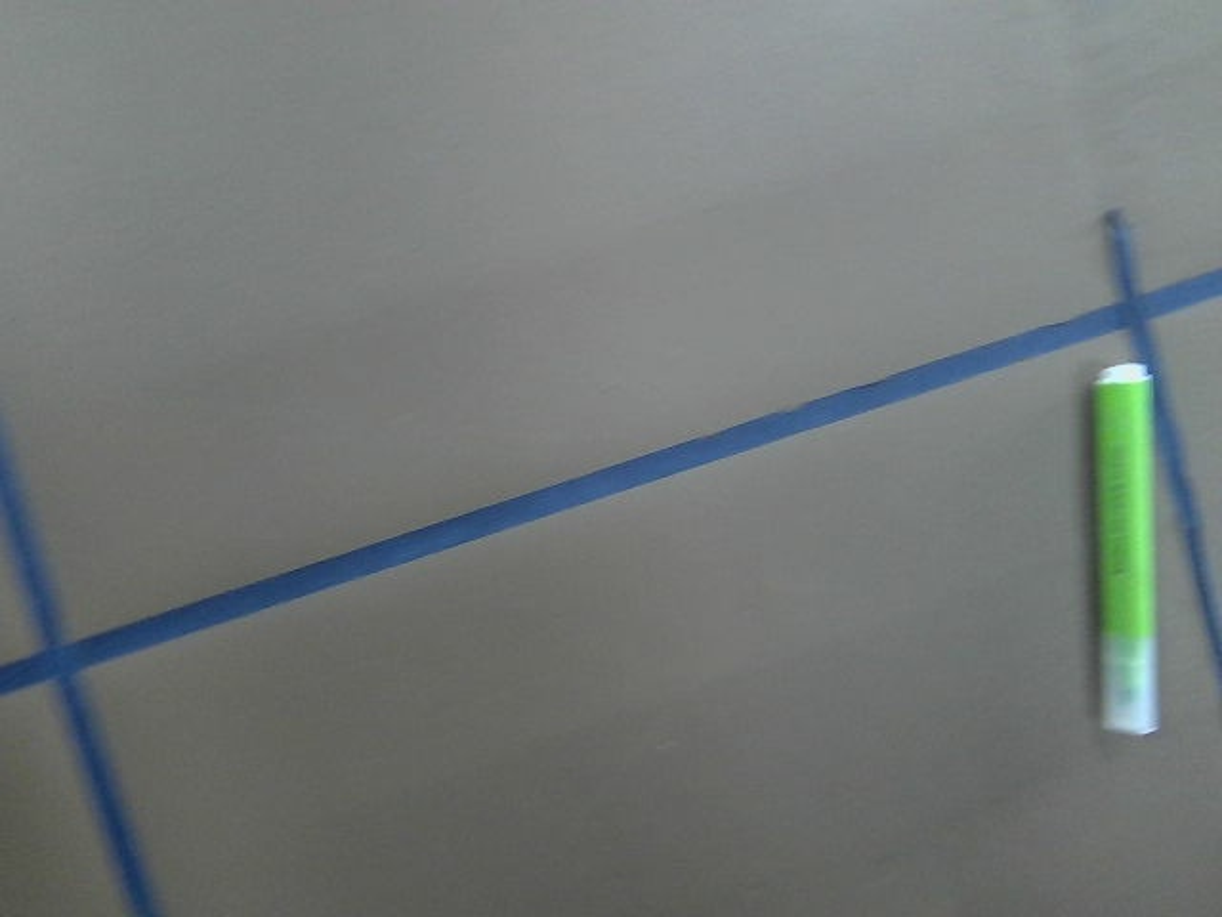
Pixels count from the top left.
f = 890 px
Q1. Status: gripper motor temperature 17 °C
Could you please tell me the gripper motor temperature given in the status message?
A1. The gripper motor temperature is 17 °C.

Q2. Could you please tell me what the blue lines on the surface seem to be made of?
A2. Blue adhesive tape

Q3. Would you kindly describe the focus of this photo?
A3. Soft and somewhat blurry

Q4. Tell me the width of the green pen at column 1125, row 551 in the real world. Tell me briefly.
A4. Width-wise, the green pen at column 1125, row 551 comes in at 2.2cm.

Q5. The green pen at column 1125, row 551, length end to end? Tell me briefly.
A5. The longest visible dimension of the green pen at column 1125, row 551 is 14.0cm.

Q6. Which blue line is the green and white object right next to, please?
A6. The steep blue line on the right

